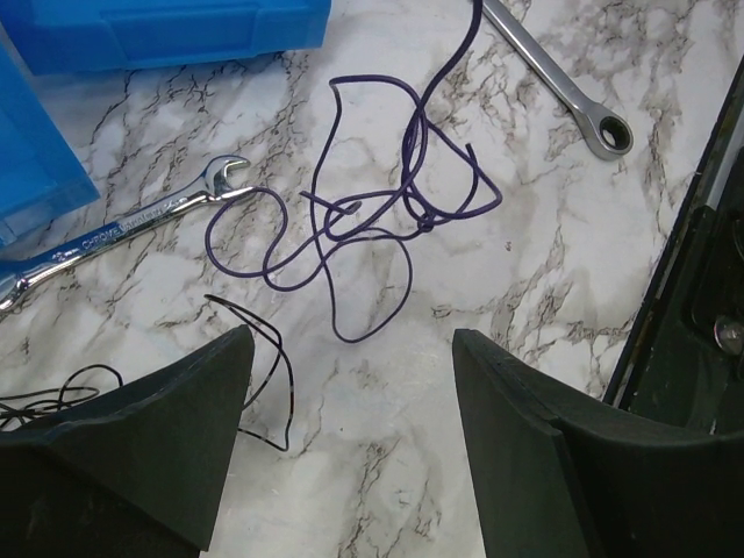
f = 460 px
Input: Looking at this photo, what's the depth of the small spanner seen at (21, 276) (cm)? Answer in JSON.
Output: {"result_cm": 21.8}
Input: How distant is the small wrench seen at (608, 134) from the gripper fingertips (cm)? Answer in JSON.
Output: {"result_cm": 31.0}
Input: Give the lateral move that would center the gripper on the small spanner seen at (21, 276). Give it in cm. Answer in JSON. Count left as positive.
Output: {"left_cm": 16.5}
